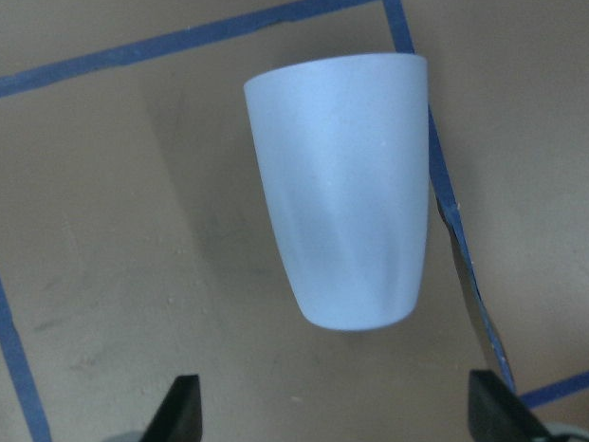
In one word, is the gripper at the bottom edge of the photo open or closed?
Open
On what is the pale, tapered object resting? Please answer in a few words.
On a grey surface
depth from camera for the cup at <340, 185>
17.5 cm
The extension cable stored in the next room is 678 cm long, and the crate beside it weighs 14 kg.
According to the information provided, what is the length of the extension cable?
The extension cable is 678 cm long.
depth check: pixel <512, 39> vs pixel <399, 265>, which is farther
pixel <512, 39>
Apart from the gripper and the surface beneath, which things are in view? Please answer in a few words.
A pale cup and blue tape
